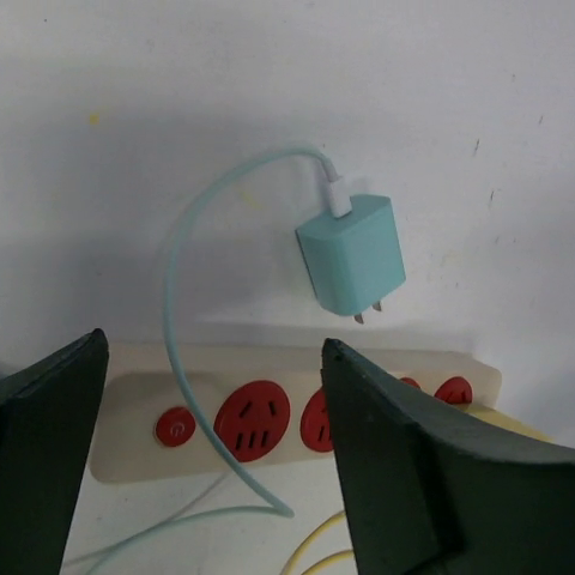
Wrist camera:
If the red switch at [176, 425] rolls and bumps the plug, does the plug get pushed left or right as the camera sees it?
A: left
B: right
B
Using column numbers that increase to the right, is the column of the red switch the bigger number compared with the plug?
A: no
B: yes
A
